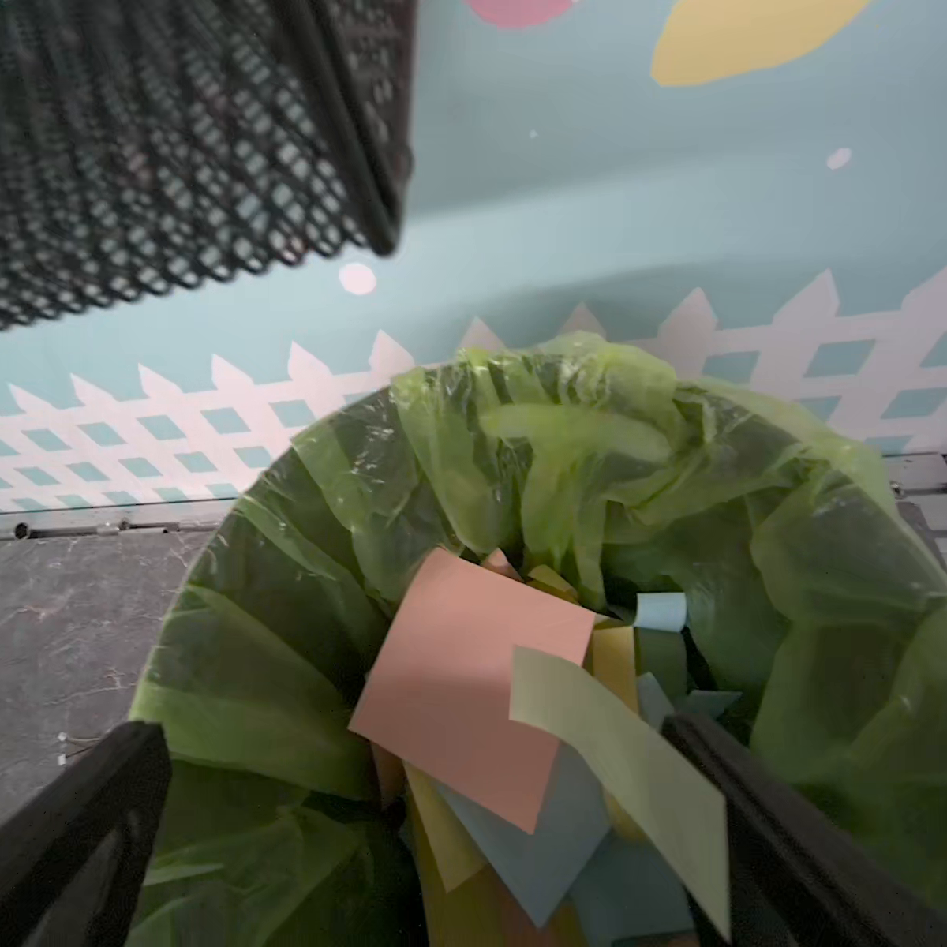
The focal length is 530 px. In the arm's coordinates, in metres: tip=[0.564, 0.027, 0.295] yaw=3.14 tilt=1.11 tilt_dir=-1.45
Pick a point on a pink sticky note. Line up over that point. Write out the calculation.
Pink sticky note: at (434, 705)
Spot straight below the gripper: (492, 822)
Offset right in the picture ≈ -0.017 m
Offset up in the picture ≈ 0.035 m
Picture right, in the arm's axes = (cos(yaw), sin(yaw)) = (cos(3.14), sin(3.14)) = (-1.000, 0.002)
Picture up, in the arm's axes = (-sin(yaw), cos(yaw)) = (-0.002, -1.000)
Move = offset right * picture right + offset up * picture up = -0.017 * (-1.000, 0.002) + 0.035 * (-0.002, -1.000) = (0.017, -0.035) m
New position = tip + move = (0.564, 0.027) + (0.017, -0.035) = (0.581, -0.008) m
Length of the move = sqrt(0.017^2 + (-0.035)^2) = 0.039 m
Lined up to begin with (within 0.02 m)? 0.039 >= 0.02, so no
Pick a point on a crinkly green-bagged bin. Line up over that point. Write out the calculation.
Crinkly green-bagged bin: at (634, 478)
Spot straight below the gripper: (492, 822)
Offset right in the picture ≈ 0.063 m
Offset up in the picture ≈ 0.085 m
Picture right, in the arm's axes = (cos(yaw), sin(yaw)) = (cos(3.14), sin(3.14)) = (-1.000, 0.002)
Picture up, in the arm's axes = (-sin(yaw), cos(yaw)) = (-0.002, -1.000)
Move = offset right * picture right + offset up * picture up = 0.063 * (-1.000, 0.002) + 0.085 * (-0.002, -1.000) = (-0.063, -0.085) m
New position = tip + move = (0.564, 0.027) + (-0.063, -0.085) = (0.501, -0.058) m
Length of the move = sqrt((-0.063)^2 + (-0.085)^2) = 0.106 m
Lined up to begin with (within 0.02 m)? 0.106 >= 0.02, so no
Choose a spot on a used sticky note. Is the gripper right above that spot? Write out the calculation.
Used sticky note: at (645, 784)
Spot straight below the gripper: (492, 822)
Offset right in the picture ≈ 0.040 m
Offset up in the picture ≈ -0.003 m
Picture right, in the arm's axes = (cos(yaw), sin(yaw)) = (cos(3.14), sin(3.14)) = (-1.000, 0.002)
Picture up, in the arm's axes = (-sin(yaw), cos(yaw)) = (-0.002, -1.000)
Move = offset right * picture right + offset up * picture up = 0.040 * (-1.000, 0.002) + (-0.003) * (-0.002, -1.000) = (-0.040, 0.003) m
New position = tip + move = (0.564, 0.027) + (-0.040, 0.003) = (0.524, 0.030) m
Length of the move = sqrt((-0.040)^2 + 0.003^2) = 0.040 m
Lined up (within 0.02 m)? 0.040 >= 0.02, so no
